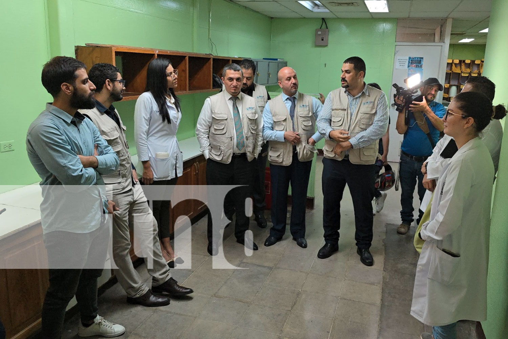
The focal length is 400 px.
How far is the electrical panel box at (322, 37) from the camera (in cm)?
753.9
